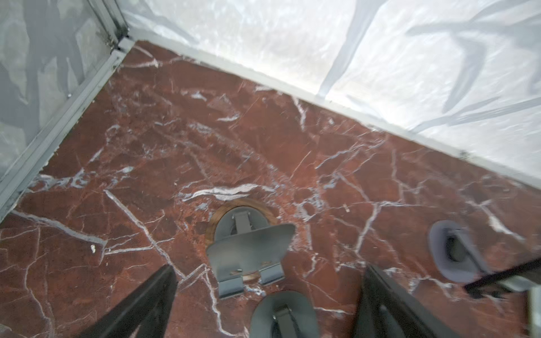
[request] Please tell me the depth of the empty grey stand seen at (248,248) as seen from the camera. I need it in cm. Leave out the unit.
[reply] 14.6
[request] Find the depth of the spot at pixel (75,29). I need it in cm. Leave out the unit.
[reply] 29.4
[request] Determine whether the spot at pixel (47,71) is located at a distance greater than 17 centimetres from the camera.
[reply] yes
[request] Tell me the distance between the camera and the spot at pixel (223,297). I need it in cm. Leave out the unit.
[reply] 18.6
